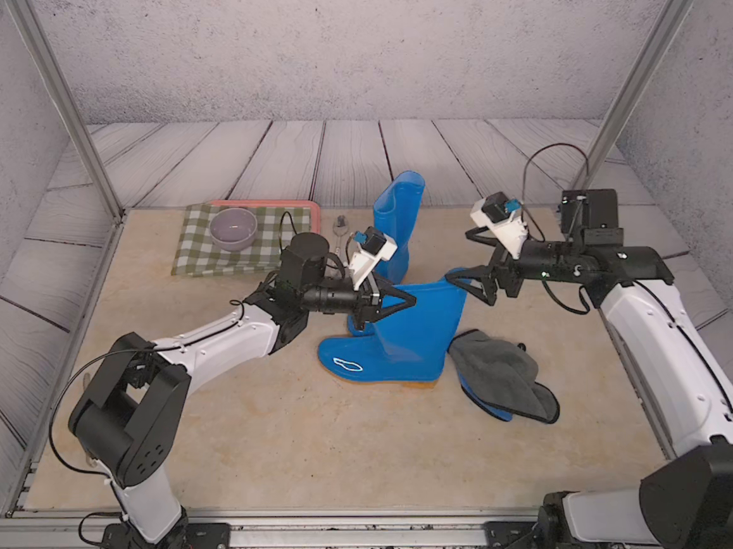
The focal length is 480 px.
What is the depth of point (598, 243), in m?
0.598
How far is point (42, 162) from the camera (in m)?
0.957
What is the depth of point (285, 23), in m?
0.920
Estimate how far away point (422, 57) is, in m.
0.967
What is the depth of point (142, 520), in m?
0.586
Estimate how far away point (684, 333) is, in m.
0.480
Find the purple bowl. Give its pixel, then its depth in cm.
(230, 229), 114.2 cm
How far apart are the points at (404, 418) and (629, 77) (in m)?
0.824
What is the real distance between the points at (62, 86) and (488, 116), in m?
0.916
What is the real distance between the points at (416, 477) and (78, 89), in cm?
101.3
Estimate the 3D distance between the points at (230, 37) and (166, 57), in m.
0.138
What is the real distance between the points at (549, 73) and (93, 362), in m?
0.992
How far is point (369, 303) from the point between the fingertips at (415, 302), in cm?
9.7
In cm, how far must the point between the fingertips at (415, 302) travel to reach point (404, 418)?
26.3
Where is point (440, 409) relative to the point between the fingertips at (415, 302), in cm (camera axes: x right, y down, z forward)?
7.6, 21.9, 14.2
